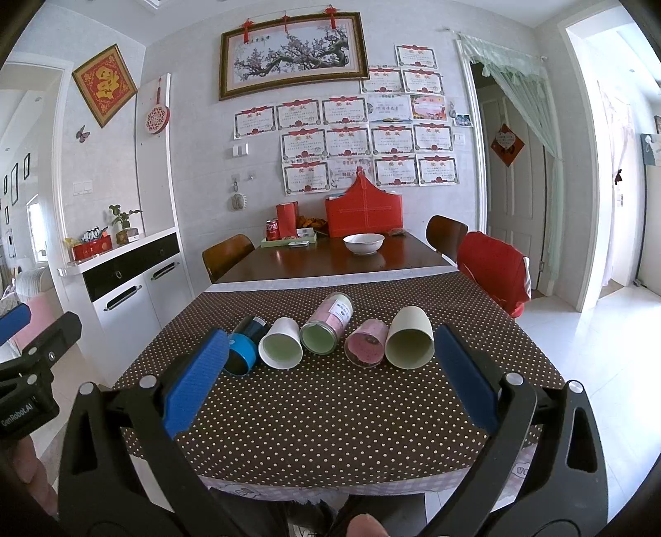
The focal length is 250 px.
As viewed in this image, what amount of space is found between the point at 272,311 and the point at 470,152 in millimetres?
1569

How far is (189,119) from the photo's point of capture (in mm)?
1380

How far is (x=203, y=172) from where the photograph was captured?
149.1cm

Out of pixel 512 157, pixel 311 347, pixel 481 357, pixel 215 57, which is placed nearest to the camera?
pixel 481 357

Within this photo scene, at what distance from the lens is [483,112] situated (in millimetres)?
1971

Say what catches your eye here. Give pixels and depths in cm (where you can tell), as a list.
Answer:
- bowl (364,243)
- small pink cup (367,343): 41.8 cm
- blue cup (241,349): 37.7 cm
- white cup (281,343): 41.6 cm
- pink-labelled jar cup (329,324): 43.2 cm
- cream cup (410,338): 41.2 cm

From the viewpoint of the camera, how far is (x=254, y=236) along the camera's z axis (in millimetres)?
1603

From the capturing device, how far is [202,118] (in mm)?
1382

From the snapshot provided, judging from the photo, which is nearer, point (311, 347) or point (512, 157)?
point (311, 347)

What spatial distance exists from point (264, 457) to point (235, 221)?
1.529 m

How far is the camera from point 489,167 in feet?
7.063

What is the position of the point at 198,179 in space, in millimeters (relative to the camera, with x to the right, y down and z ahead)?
(-908, -512, 1501)

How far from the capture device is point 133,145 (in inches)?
53.82

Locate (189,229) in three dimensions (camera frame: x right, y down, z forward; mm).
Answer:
(-1007, -179, 1599)

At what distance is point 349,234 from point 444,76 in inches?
49.85

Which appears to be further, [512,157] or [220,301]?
[512,157]

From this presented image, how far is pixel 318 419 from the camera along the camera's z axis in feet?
0.964

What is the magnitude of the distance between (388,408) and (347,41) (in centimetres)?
183.9
